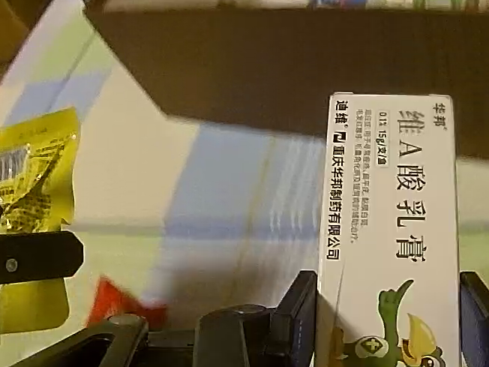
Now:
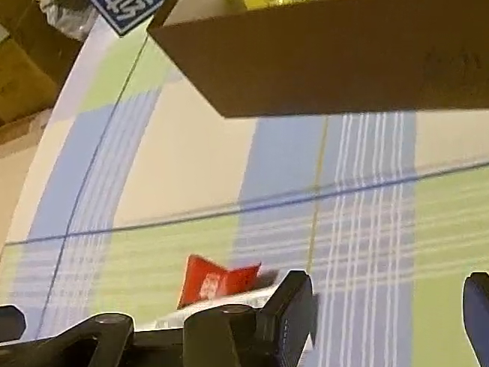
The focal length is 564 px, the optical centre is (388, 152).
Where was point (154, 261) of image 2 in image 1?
hidden
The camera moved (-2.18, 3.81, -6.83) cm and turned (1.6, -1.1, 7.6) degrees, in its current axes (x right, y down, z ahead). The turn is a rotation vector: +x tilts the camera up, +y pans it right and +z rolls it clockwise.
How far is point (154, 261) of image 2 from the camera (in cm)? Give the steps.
In image 1: hidden, so can't triangulate
Depth ≈ 43.3 cm
